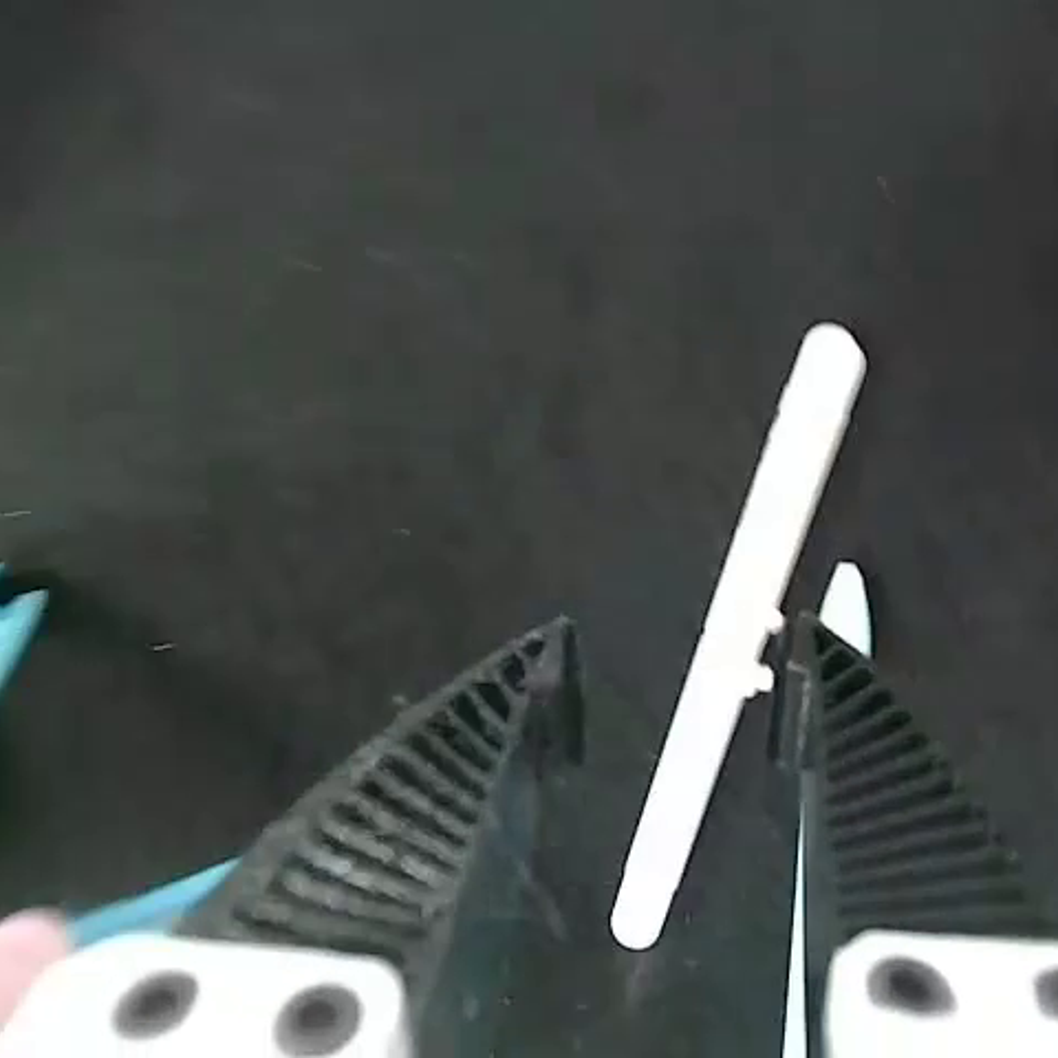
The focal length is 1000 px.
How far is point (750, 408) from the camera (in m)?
0.231
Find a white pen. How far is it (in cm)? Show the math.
Pixel: (752, 620)
Edge pixels: (639, 949), (845, 330)
Apparent size = sqrt((845 - 639)^2 + (949 - 330)^2) = 652 px
True size ≈ 15.1 cm
Distance = focal length * true size / apparent size = 1000 * 15.1 / 652 = 23.2 cm
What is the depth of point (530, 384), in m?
0.247
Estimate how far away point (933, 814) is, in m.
0.096
